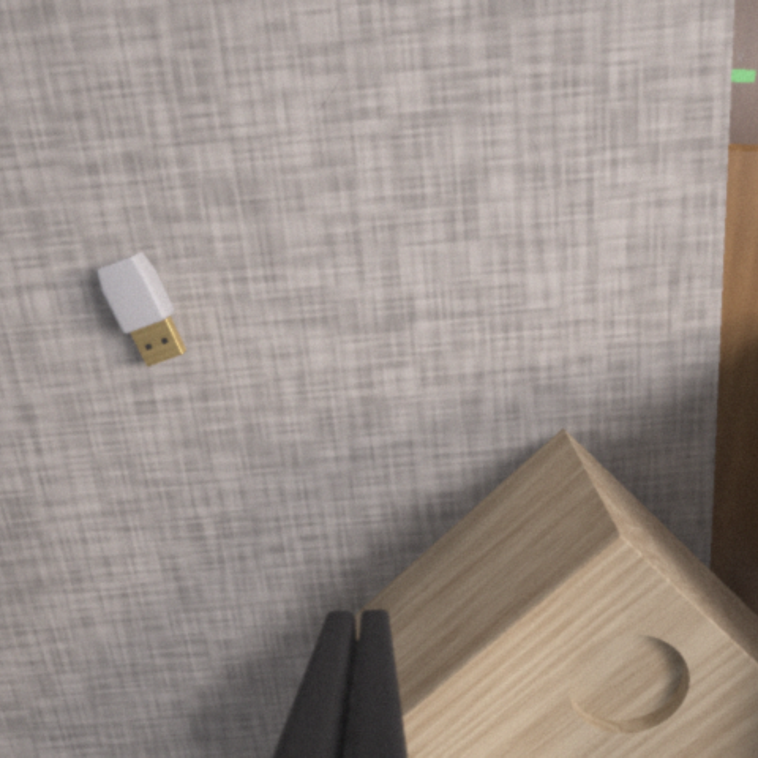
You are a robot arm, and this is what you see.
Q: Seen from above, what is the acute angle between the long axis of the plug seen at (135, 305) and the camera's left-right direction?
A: 69 degrees
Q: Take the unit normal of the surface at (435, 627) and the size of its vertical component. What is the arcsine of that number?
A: 0 degrees
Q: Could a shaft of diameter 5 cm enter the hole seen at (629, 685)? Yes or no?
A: no
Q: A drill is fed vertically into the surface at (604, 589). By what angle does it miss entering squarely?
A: 0 degrees
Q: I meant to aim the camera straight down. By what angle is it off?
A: 18 degrees
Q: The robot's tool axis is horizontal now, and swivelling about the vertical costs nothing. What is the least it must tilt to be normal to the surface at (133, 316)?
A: 90 degrees
